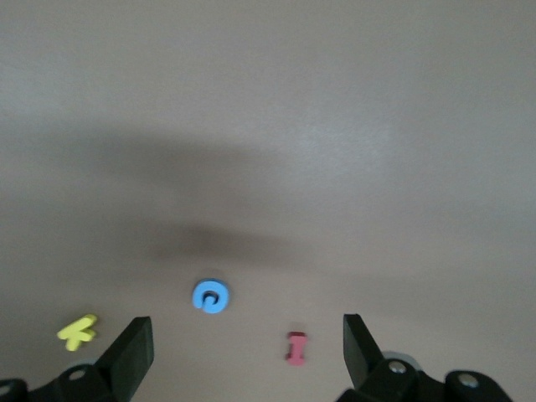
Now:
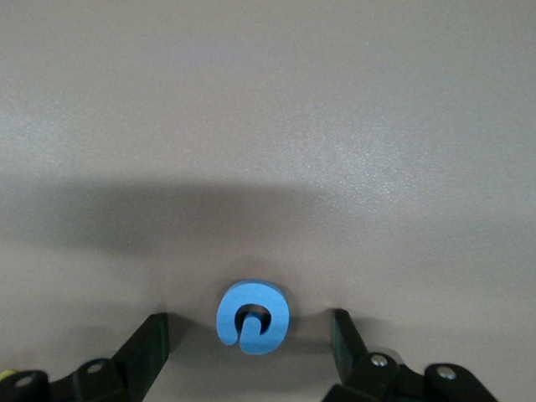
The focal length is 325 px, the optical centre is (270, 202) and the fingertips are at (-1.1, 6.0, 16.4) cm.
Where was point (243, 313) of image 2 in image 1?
[206, 294]
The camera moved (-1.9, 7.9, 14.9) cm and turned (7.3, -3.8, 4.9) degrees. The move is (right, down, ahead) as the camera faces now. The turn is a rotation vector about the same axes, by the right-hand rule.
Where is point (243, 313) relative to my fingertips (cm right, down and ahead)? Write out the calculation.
Same point in image 1: (206, 294)
Lens distortion: small
Without the rotation = (206, 294) rotated by (-7.3, 3.8, -4.9) degrees = (236, 344)
Parallax in y = 344 - 313 = 31 px
Pixels from centre = 344 - 202 = 142 px
Depth = (focal length * move down - pixels from centre * move ahead) / parallax = (325 * 7.9 - 142 * 14.9) / 31 = (2567.5 - 2115.8) / 31 = 451.7 / 31 = 14.6 cm
Right of the camera = (x - centre x) * depth / focal length = (243 - 270) * 14.6 / 325 = -1.2 cm
Down from the camera = (y - centre y) * depth / focal length = (313 - 202) * 14.6 / 325 = 5.0 cm
Offset = (right, down, depth) - fingertips = (-1.2, 5.0, 14.6) - (-1.1, 6.0, 16.4) = (-0.1, -1.0, -1.8) cm
Between the fingers? maybe
